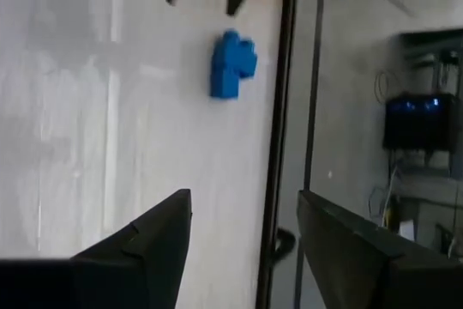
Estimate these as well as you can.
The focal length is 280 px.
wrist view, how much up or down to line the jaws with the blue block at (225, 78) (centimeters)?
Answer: 1.5 centimetres up
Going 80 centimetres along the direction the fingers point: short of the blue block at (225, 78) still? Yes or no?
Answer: no
